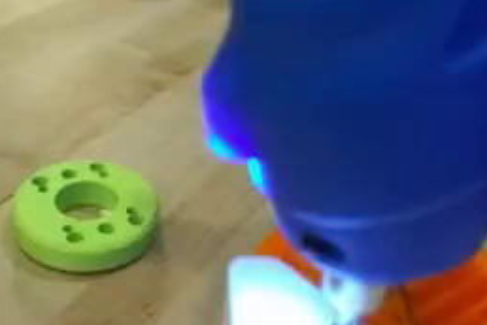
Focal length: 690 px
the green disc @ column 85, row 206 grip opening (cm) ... 8.5
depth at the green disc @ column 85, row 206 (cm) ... 43.7
